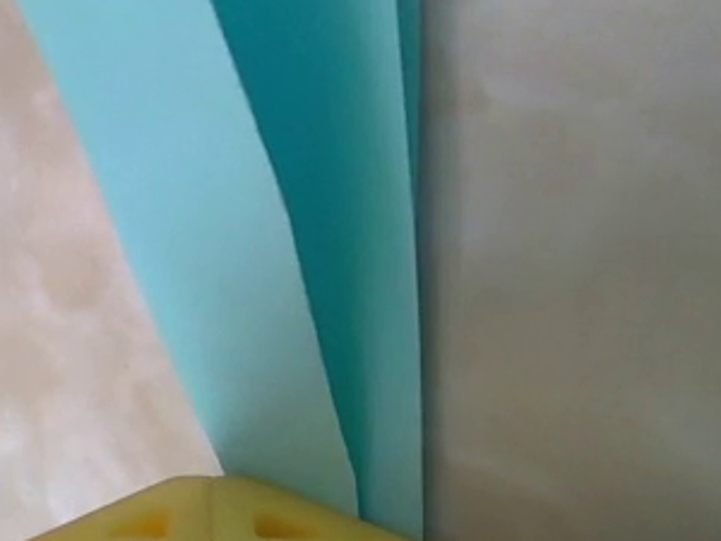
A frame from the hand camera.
What's the range from the camera to the surface at (606, 532)? Tell me briefly.
=> Roughly 7.4 centimetres from the viewpoint.
Quick one: depth of the surface at (424, 284)? Tell me briefly.
=> The camera is 7.7 centimetres from the surface at (424, 284).
For the surface at (68, 188) and the surface at (354, 155), whose distance to the camera is larger? Tell me briefly.
=> The surface at (68, 188) is deeper.
Is the gap between the camera and the surface at (445, 82) smaller than 3 centimetres?
=> No.
does the surface at (428, 385) sit further than 3 centimetres away from the lens
=> Yes.
Quick one: depth of the surface at (188, 522)? Tell me briefly.
=> The camera is 8.1 centimetres from the surface at (188, 522).
In the actual world, the surface at (68, 188) is how far from the surface at (428, 385)? Tell me briefly.
=> 4.4 centimetres
